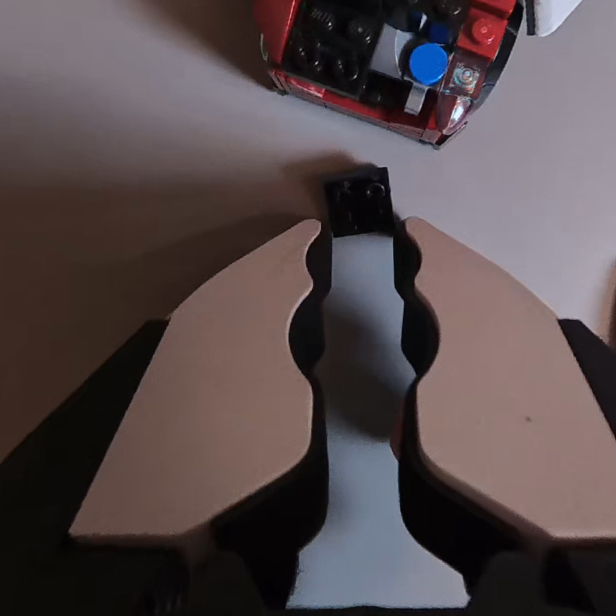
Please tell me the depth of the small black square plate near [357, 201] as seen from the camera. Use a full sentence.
The small black square plate near [357, 201] is at a depth of 13.8 cm.
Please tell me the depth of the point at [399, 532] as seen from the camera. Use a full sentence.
The point at [399, 532] is at a depth of 15.6 cm.
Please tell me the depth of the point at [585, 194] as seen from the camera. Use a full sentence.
The point at [585, 194] is at a depth of 13.6 cm.
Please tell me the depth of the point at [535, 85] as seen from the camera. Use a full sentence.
The point at [535, 85] is at a depth of 13.4 cm.
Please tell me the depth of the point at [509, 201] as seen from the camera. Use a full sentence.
The point at [509, 201] is at a depth of 13.9 cm.
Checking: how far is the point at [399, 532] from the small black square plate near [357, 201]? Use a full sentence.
The vector from the point at [399, 532] to the small black square plate near [357, 201] has a length of 9.0 cm.
